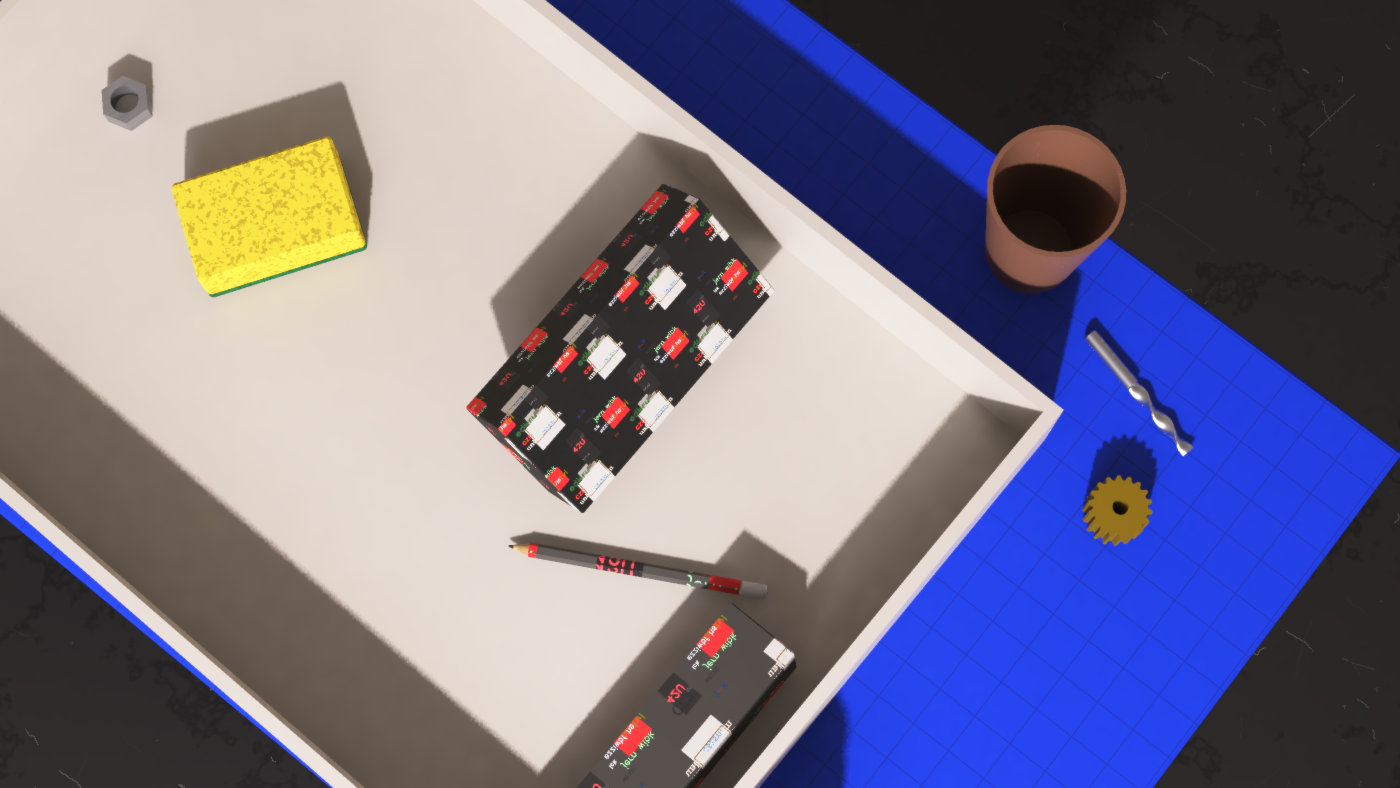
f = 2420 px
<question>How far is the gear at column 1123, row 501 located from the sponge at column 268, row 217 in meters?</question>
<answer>Straight-line distance, the gear at column 1123, row 501 to the sponge at column 268, row 217: 0.50 m.</answer>
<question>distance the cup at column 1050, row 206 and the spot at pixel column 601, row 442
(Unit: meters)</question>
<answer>The straight-line distance between the cup at column 1050, row 206 and the spot at pixel column 601, row 442 is 0.29 m.</answer>
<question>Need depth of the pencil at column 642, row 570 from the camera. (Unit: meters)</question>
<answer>The pencil at column 642, row 570 sits 1.34 m from the camera.</answer>
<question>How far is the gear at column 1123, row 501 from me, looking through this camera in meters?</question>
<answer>The gear at column 1123, row 501 is at a depth of 1.34 m.</answer>
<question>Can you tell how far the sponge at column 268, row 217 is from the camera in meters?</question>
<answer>In camera coordinates, the sponge at column 268, row 217 has a depth of 1.36 m.</answer>
